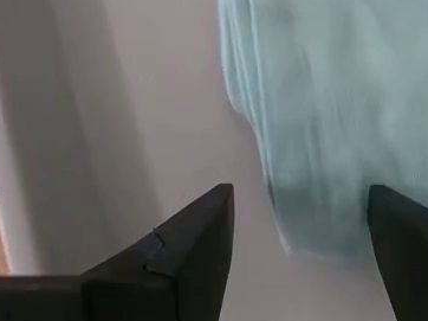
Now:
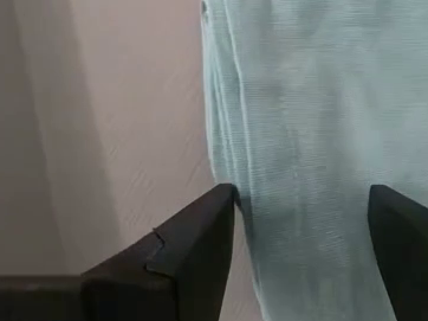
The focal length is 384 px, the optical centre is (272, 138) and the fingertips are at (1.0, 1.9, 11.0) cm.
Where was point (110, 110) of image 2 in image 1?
[136, 59]
